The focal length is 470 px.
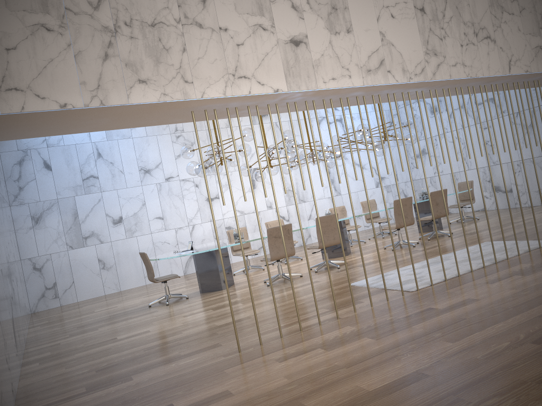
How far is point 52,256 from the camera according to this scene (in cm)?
1099

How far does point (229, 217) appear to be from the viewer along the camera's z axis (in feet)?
42.6

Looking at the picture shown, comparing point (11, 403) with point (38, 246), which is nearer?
point (11, 403)

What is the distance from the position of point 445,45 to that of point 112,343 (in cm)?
575

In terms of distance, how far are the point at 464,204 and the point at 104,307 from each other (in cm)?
879

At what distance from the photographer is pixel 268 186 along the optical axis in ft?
44.6

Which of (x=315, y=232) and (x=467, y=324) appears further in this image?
(x=315, y=232)

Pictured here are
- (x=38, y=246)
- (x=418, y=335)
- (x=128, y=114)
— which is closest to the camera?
(x=418, y=335)

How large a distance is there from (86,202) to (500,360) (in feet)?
33.6

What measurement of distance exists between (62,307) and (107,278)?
3.98ft

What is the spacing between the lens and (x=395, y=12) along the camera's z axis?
5.62 metres

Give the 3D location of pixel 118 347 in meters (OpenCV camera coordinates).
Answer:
(-1.91, 1.81, 5.86)

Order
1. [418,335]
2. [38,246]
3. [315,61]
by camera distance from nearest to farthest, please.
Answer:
[418,335] < [315,61] < [38,246]

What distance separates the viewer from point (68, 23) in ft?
13.1

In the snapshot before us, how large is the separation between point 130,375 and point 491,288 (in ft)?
12.9

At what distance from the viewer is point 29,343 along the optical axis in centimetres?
723

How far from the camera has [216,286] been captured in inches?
344

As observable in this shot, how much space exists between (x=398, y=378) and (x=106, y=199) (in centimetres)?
976

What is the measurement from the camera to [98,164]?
11.6 meters

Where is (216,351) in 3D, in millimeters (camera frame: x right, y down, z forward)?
(-568, 1540, 4868)

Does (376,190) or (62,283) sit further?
(376,190)

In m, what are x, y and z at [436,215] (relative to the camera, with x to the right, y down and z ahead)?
(3.47, 0.27, 9.84)

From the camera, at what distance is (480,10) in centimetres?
629
